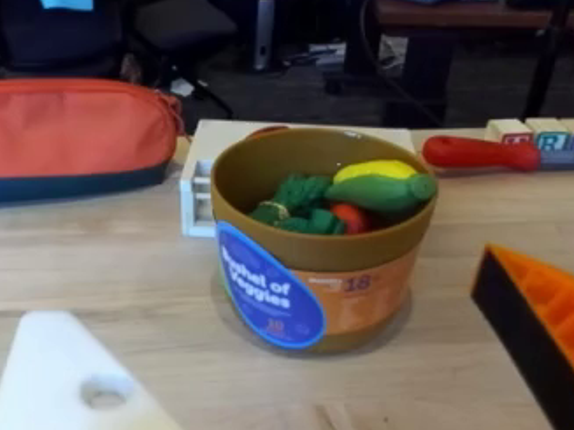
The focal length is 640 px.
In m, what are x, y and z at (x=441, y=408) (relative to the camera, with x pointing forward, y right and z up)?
(0.385, 0.087, -0.111)

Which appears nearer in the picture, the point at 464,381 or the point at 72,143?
the point at 464,381

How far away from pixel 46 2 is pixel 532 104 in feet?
4.574

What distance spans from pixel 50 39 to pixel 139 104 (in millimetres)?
1604

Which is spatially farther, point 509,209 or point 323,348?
point 509,209

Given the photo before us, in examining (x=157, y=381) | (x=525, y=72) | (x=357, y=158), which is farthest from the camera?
(x=525, y=72)

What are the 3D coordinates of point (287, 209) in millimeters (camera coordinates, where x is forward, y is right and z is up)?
(426, -1, 3)

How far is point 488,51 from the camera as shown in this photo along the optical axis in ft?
11.045

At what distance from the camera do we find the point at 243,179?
44.1cm

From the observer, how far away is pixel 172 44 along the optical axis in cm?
242.1

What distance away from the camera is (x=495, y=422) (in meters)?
0.381

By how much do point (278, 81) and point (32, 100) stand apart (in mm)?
2686

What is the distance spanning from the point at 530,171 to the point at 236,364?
0.374m

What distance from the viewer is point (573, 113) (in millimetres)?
2733

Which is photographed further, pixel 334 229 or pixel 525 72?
pixel 525 72

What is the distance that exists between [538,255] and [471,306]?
9.2 centimetres

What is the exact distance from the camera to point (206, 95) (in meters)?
2.863

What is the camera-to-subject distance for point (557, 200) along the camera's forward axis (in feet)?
1.965

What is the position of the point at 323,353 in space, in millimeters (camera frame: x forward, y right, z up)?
(414, 22, -88)

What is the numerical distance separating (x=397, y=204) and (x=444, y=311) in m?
0.100

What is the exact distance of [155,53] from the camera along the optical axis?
240.0 centimetres

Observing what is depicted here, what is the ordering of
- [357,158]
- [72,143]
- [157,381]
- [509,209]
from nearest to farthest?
[157,381] → [357,158] → [72,143] → [509,209]

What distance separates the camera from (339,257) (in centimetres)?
35.8
